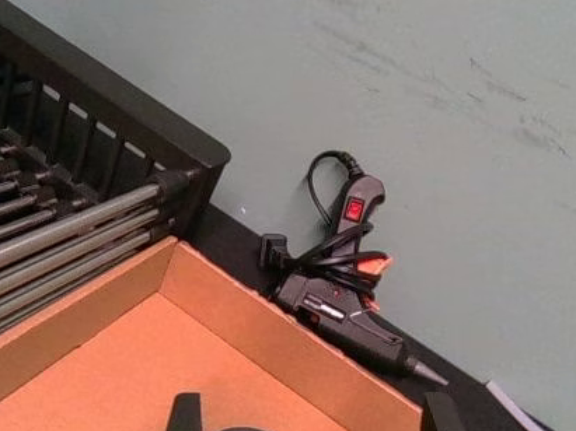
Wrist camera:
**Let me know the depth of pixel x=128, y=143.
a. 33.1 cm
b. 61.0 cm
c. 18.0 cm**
a.

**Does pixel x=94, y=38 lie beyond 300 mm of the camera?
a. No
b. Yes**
b.

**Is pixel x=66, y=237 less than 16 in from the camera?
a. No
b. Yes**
b.

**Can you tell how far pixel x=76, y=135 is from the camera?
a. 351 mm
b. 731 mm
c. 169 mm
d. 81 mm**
a.

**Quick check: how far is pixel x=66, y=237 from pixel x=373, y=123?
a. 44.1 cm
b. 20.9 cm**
b.

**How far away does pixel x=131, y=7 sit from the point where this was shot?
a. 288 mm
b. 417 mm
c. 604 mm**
b.

